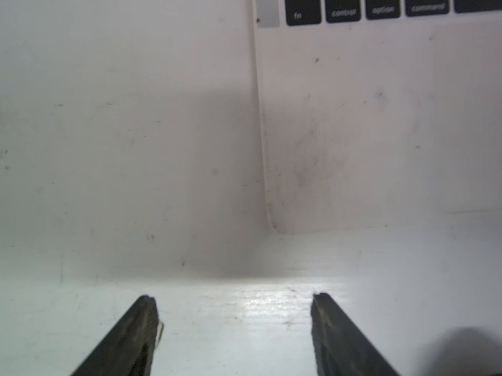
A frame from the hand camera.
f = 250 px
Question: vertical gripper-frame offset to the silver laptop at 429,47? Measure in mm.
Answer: Just 79 millimetres up.

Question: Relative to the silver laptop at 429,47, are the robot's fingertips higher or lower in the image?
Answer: The robot's fingertips are lower in the image.

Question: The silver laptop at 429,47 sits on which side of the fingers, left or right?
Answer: Right, I think.

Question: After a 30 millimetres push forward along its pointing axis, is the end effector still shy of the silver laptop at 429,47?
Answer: yes

